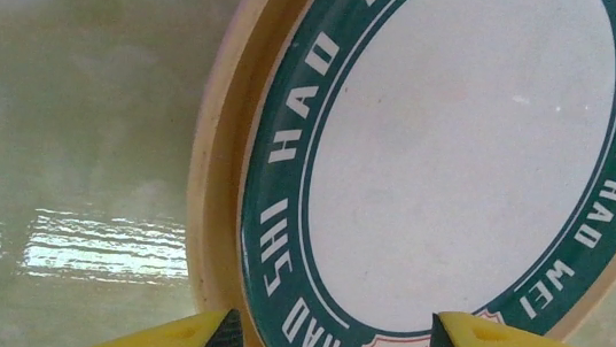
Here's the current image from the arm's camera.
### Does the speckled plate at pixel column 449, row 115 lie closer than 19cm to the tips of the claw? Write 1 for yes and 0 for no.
1

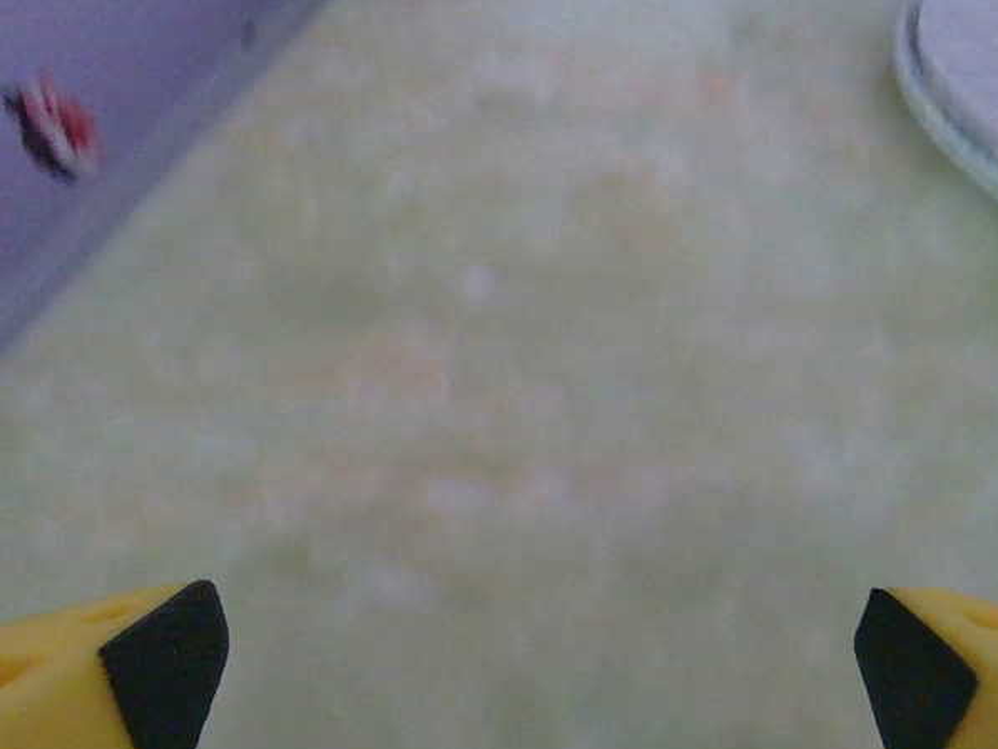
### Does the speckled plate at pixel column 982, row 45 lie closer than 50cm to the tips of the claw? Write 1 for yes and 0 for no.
1

